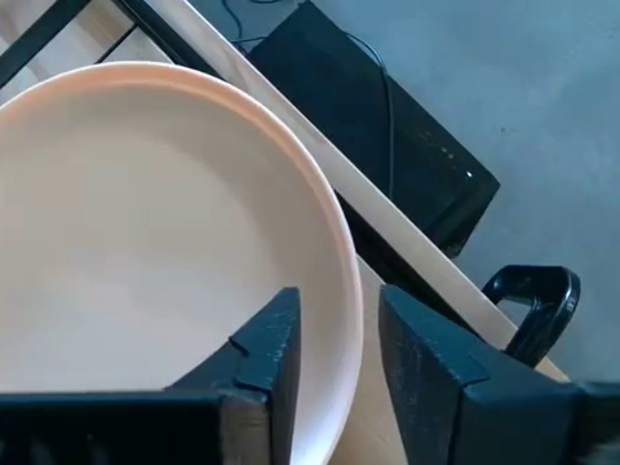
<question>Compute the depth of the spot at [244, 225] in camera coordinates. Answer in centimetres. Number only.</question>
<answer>17.0</answer>
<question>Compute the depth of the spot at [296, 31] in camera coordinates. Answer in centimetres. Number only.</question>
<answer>69.7</answer>
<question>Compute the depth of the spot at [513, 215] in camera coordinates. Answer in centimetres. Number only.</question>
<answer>111.0</answer>
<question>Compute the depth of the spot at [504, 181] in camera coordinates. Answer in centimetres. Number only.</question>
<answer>112.3</answer>
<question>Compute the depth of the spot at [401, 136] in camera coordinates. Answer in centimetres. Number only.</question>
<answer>66.7</answer>
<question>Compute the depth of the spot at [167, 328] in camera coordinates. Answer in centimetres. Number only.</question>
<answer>17.6</answer>
